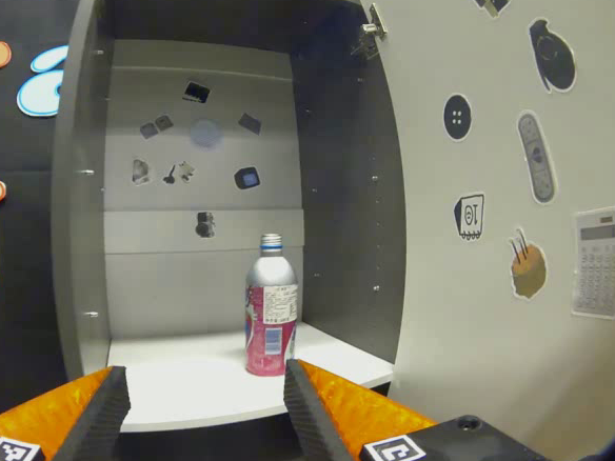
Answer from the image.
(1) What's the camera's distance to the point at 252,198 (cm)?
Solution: The point at 252,198 sits about 57.7cm away.
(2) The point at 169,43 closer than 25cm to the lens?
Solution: no
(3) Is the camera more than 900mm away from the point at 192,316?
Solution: no
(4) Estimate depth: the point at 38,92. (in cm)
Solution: I'd estimate 49.1cm.
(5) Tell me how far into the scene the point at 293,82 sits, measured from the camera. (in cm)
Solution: 62.9cm or so.
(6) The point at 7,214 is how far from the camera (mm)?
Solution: Maybe 451mm.
